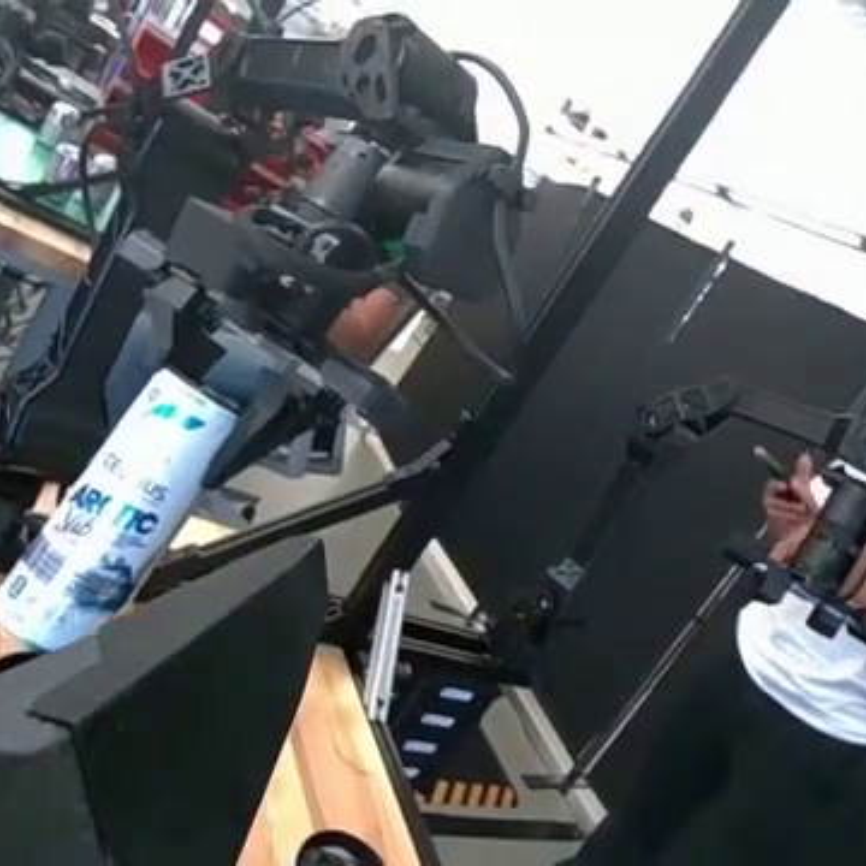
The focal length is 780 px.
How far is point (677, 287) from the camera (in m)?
2.941
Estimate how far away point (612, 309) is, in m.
3.090
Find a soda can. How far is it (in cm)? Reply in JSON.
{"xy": [111, 528], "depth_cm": 40.0}
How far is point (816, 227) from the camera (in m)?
3.798
